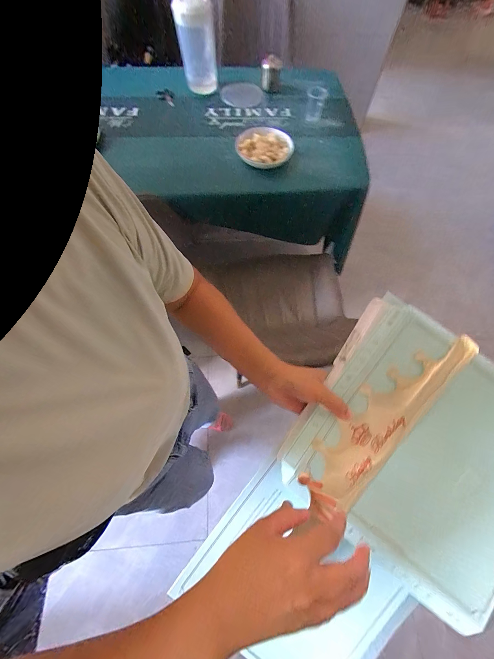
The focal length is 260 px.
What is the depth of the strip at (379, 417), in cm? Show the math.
Opposite edges: (463, 335), (316, 514)
Real span ≈ 29.8 cm
Apparent span = sqrt((463 - 316)^2 + (514 - 335)^2) = 232 px
Depth = focal length * real span / apparent span = 260 * 29.8 / 232 = 33.4 cm
